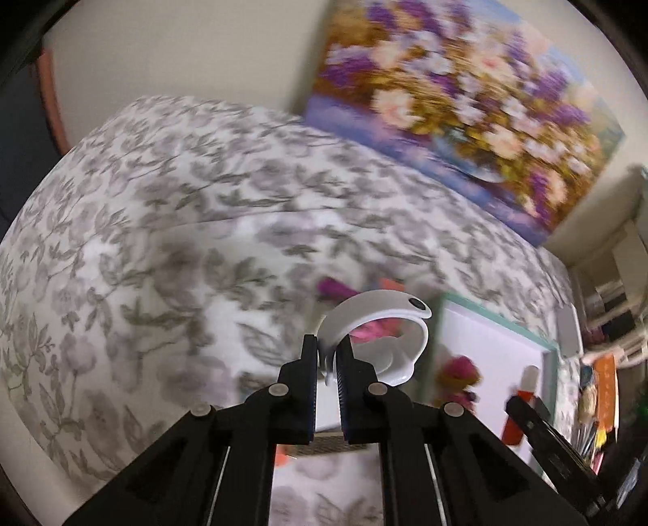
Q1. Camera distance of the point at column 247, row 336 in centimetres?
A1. Approx. 22.3 cm.

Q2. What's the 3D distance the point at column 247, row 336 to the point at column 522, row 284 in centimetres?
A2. Approx. 45.4 cm.

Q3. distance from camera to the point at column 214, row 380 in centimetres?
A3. Approx. 19.8 cm.

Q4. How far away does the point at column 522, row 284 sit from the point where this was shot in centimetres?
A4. Approx. 34.6 cm.

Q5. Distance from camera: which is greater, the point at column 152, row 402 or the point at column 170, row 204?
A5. The point at column 170, row 204.

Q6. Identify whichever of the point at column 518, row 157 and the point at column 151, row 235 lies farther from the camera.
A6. The point at column 518, row 157.

